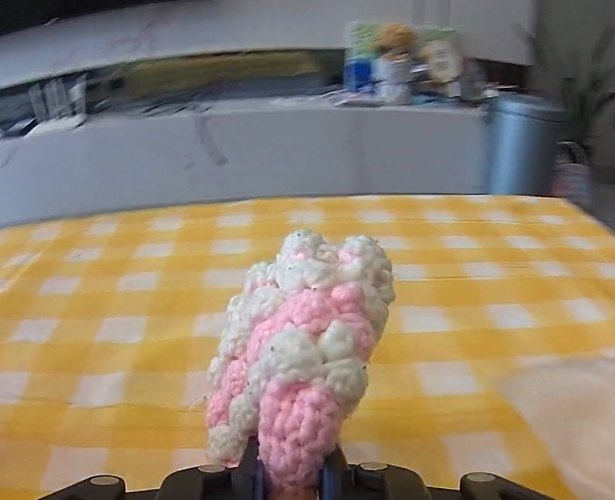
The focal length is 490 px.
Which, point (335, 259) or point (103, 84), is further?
point (103, 84)

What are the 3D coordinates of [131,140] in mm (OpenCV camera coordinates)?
(-533, -351, 1436)

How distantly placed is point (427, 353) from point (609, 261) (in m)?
0.219

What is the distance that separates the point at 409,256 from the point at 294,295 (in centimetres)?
24.0

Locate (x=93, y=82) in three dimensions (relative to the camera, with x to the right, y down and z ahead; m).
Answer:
(-0.724, -0.607, 1.542)

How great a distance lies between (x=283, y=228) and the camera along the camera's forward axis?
395 millimetres

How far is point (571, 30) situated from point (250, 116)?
4.352 feet

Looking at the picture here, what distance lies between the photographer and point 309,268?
0.127 meters

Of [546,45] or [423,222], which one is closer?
[423,222]

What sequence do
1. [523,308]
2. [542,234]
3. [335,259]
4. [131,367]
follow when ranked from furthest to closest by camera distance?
[542,234] > [523,308] > [131,367] > [335,259]

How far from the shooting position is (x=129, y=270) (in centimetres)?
33.4

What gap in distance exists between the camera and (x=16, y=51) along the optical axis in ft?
4.740

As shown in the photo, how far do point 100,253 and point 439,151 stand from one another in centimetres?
138.1

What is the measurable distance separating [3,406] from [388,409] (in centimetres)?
18.9

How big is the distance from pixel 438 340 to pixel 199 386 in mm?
128

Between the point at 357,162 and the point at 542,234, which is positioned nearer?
the point at 542,234

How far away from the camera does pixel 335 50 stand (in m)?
1.626

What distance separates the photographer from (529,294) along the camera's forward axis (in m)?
0.306

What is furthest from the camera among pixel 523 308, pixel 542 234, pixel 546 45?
pixel 546 45

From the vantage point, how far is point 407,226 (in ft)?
1.313

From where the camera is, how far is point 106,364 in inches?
9.37

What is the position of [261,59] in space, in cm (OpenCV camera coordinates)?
(-15.2, -66.0, 161.1)

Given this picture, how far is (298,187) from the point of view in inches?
61.83
